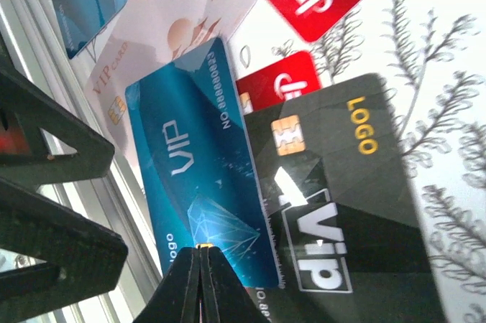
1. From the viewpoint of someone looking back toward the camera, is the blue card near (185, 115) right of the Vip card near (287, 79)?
yes
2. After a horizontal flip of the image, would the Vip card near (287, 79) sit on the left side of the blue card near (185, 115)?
yes
